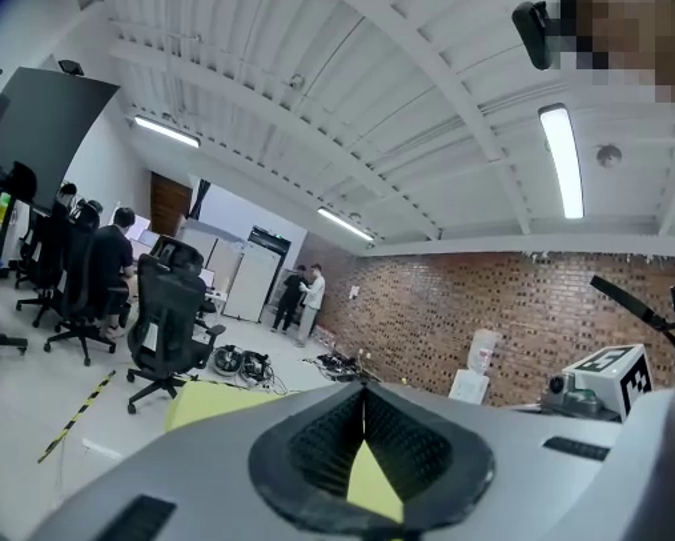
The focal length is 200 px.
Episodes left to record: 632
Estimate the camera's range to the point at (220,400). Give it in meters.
0.49 meters
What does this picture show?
A wide, tilted view from a gripper of a bright workspace with black office chairs, a few people, a brick wall and a white beamed ceiling.
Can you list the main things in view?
Office chairs, people, ceiling lights, a brick wall, cables, a water dispenser and a gripper
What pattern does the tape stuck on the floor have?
Striped
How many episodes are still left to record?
632 episodes
